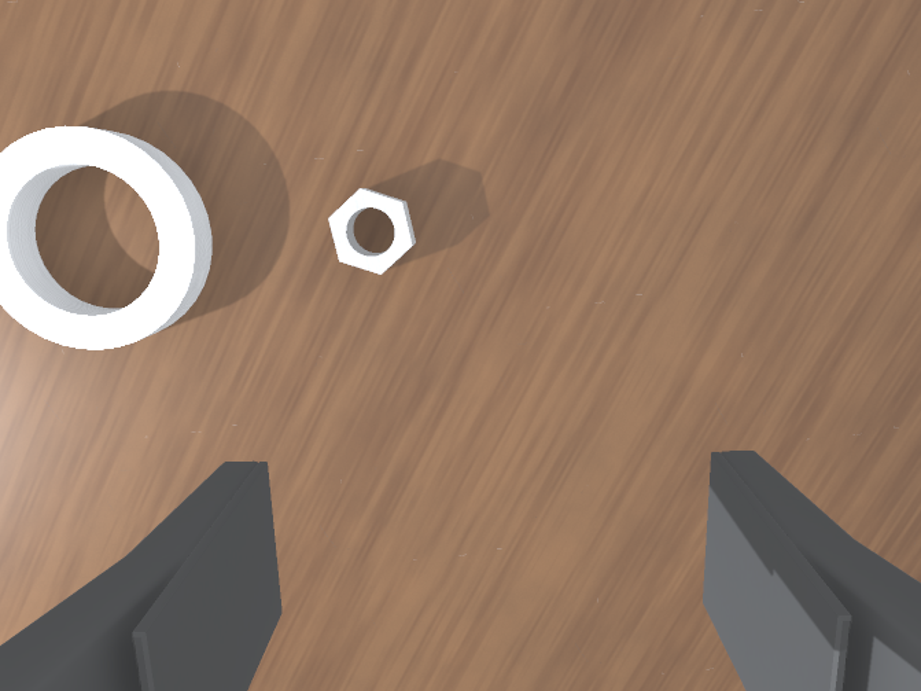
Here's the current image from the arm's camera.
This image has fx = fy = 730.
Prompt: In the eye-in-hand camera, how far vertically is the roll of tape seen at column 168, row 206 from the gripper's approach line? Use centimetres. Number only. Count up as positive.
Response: 2.8

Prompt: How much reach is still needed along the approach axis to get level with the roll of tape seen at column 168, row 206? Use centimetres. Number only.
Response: 28.0

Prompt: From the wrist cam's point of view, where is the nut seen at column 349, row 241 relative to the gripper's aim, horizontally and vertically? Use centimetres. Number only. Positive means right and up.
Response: (-7.0, 1.0)

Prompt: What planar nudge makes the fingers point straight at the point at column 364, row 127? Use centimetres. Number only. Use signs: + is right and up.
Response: (-6.3, 6.7)

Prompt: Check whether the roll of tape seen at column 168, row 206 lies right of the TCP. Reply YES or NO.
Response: NO

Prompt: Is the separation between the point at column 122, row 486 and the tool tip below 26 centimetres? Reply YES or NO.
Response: NO

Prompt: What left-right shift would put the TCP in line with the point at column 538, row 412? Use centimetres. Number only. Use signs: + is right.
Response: 3.0

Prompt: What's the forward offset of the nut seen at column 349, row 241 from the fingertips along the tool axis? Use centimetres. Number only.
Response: 28.5

